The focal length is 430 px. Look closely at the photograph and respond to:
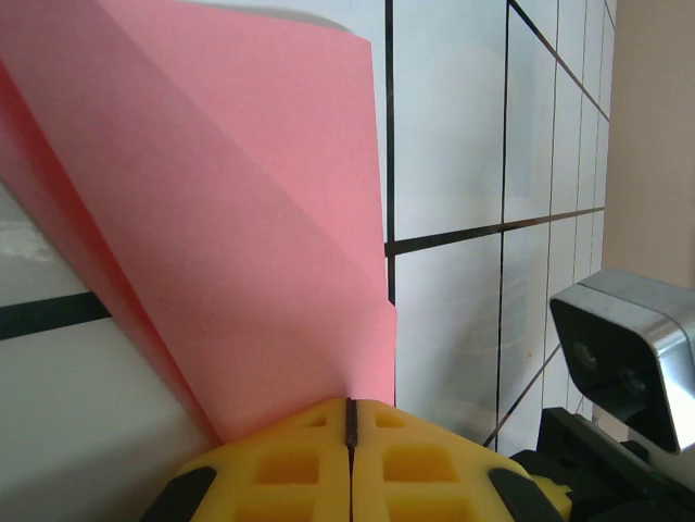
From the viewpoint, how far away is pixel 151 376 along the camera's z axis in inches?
2.57

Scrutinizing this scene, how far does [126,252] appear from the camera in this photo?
5.9cm

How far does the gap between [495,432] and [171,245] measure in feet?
0.647

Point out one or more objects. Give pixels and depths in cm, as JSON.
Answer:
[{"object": "creased paper", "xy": [250, 239], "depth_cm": 7.4}]

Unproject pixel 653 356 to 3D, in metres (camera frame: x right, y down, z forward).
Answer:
(0.080, 0.024, 0.110)

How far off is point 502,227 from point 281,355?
0.148 meters

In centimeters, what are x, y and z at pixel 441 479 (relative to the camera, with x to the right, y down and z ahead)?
(1.6, 3.6, 7.1)

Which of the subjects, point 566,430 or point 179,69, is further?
point 566,430

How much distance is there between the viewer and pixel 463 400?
0.172 meters

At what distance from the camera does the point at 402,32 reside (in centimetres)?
11.7

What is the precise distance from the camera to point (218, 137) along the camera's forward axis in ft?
0.226

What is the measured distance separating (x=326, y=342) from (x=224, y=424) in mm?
26

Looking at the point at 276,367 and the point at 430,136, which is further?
the point at 430,136

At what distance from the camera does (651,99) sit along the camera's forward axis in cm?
52.1

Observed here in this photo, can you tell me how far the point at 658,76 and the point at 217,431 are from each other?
64.8cm

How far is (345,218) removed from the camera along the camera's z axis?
9.6 cm

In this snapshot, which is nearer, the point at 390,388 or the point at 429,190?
the point at 390,388

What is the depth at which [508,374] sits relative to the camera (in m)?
0.224
